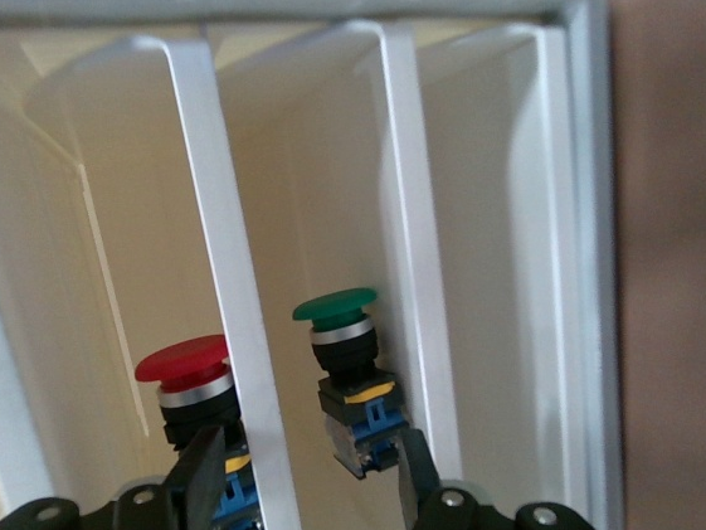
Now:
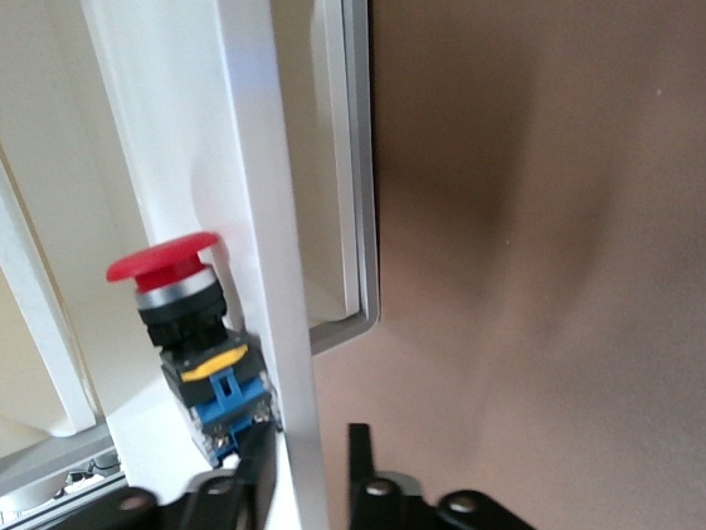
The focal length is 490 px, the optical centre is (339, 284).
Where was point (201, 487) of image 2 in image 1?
on the gripper
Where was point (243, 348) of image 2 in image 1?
moved
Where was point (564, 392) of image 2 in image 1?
out of view
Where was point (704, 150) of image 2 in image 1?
out of view
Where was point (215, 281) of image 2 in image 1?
moved
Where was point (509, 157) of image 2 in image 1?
out of view
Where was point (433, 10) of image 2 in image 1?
out of view
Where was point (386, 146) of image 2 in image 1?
[649, 325]
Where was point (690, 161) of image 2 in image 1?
out of view
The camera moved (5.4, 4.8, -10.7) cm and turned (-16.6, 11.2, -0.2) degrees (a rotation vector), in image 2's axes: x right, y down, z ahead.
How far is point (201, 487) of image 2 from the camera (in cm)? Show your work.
In image 1: it moves with the camera, so can't triangulate
Depth by eye ≈ 11.9 cm
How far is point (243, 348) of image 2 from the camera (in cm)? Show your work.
In image 1: it moved, so can't triangulate
Depth by eye ≈ 15.1 cm
